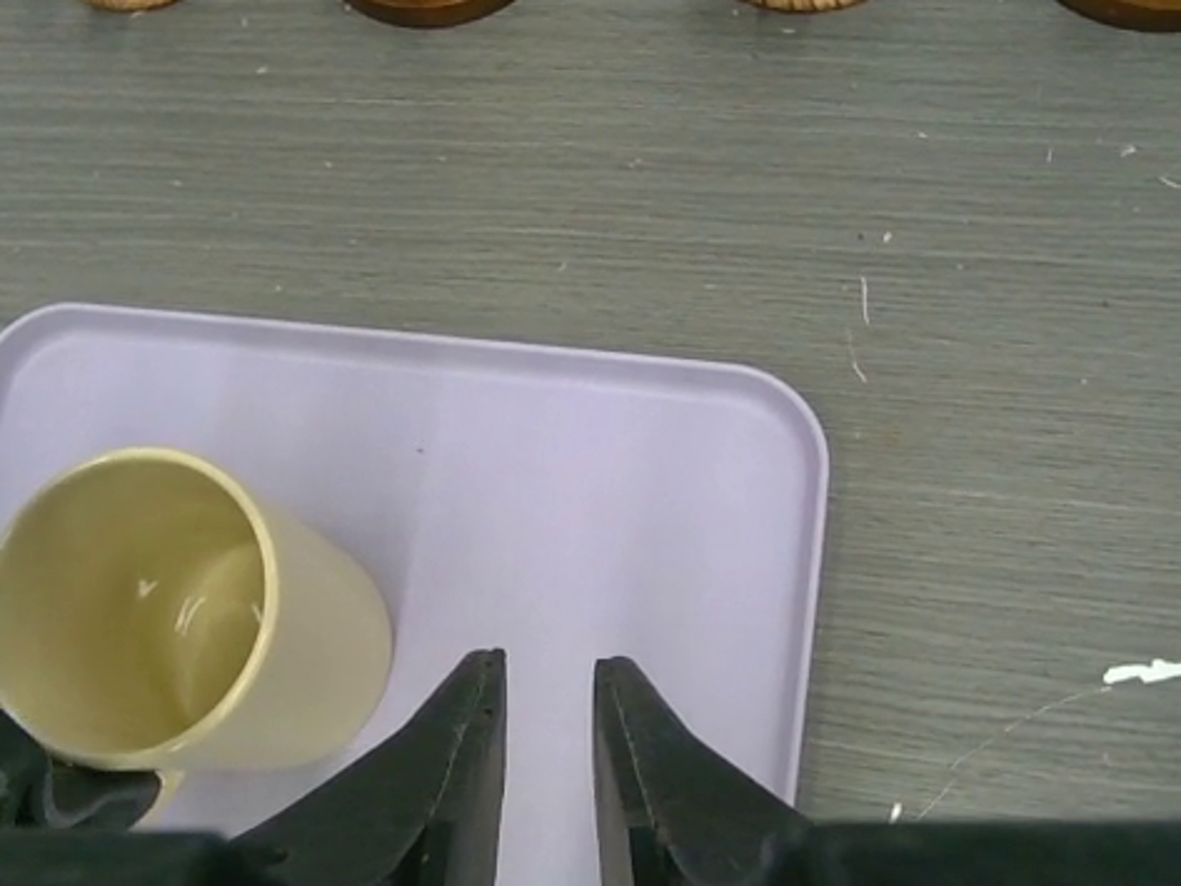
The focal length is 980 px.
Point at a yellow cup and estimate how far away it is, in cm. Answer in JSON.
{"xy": [171, 625], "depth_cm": 31.9}
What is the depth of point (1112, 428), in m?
0.31
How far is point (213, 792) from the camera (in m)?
0.32
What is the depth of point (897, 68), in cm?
35.0
